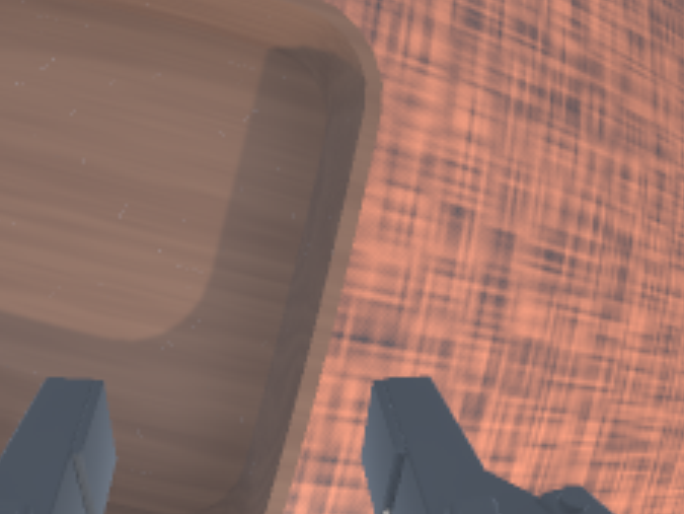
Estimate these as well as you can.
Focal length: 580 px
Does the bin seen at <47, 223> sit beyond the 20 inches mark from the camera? no
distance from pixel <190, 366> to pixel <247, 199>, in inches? 2.9 inches
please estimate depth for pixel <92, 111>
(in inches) 8.5 inches
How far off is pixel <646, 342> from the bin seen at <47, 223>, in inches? 12.8 inches
